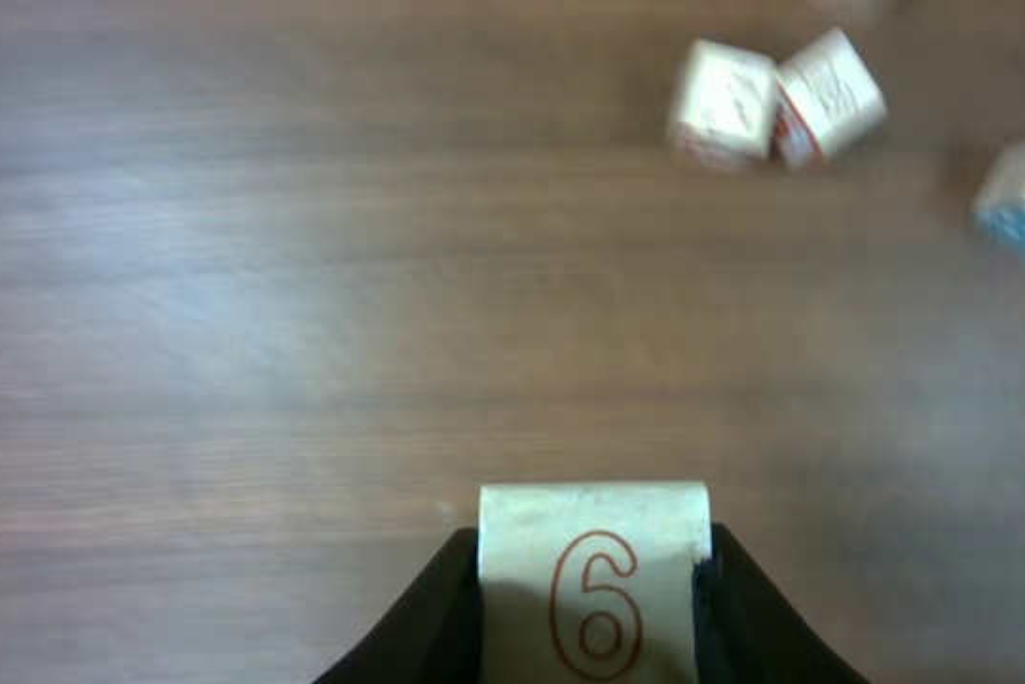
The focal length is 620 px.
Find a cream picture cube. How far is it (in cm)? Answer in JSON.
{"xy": [722, 116], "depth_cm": 21.9}
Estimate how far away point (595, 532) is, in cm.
8.1
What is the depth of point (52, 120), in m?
0.23
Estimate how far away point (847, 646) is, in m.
0.26
